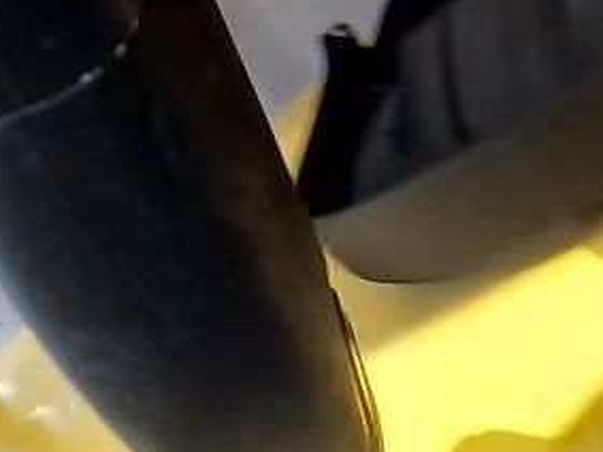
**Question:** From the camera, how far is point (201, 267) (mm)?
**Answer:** ~80 millimeters

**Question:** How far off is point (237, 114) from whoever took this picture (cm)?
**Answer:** ~7.9 centimeters

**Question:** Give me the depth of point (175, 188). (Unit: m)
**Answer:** ~0.075 meters

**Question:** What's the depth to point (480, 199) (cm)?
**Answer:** ~19.2 centimeters

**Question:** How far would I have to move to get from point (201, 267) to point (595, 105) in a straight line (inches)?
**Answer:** ~5.3 inches

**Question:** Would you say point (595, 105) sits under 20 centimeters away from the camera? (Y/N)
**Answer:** Y

